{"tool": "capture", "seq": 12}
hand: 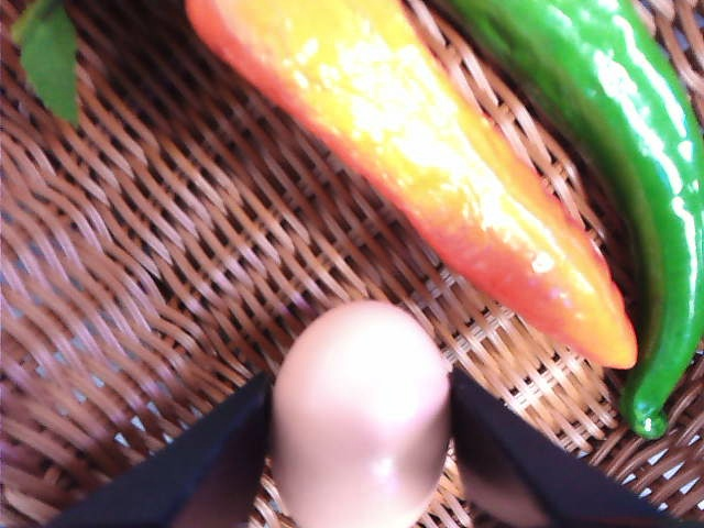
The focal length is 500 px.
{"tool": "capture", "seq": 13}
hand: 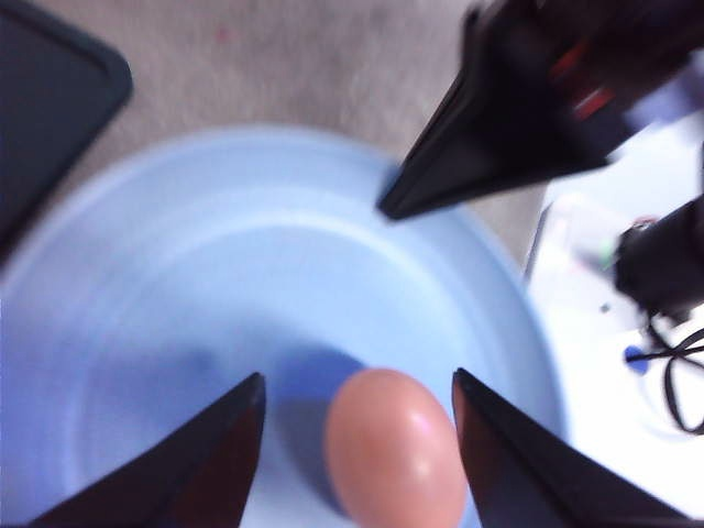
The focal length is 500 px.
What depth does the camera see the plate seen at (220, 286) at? roughly 20.9 centimetres
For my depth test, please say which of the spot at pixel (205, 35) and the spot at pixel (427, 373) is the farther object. the spot at pixel (205, 35)
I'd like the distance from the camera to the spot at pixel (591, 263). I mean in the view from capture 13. roughly 35.5 centimetres
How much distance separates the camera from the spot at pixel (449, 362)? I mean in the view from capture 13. roughly 22.9 centimetres
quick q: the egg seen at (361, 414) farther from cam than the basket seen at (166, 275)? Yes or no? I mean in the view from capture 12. no
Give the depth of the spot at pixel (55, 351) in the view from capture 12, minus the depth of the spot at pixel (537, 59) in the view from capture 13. -4.8 centimetres
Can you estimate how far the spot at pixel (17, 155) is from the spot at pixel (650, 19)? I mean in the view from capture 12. roughly 15.7 centimetres
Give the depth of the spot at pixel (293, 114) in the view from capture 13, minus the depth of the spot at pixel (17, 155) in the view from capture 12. 20.7 centimetres
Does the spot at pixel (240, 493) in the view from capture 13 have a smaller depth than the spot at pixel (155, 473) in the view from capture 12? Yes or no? no
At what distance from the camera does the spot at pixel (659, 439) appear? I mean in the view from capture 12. roughly 14.3 centimetres
